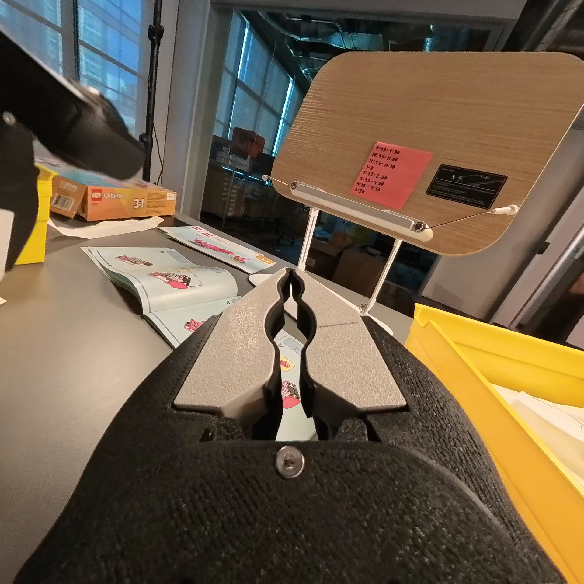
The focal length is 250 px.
| lens-to-spot at (278, 239) distance | 4174 millimetres. |
| distance from camera to the spot at (359, 467) | 49 millimetres. |
| distance between the spot at (278, 239) and the spot at (214, 301) | 3969 millimetres. |
| the spot at (295, 132) range from camera | 406 millimetres. |
| the spot at (327, 215) camera depth | 4953 millimetres. |
